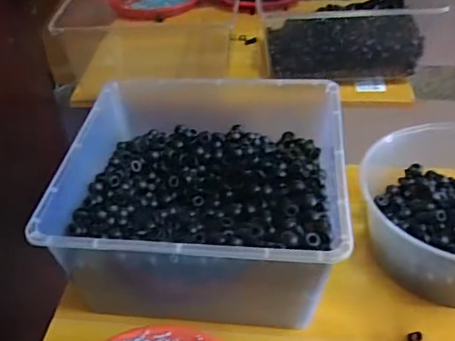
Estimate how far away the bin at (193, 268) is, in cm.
61.9
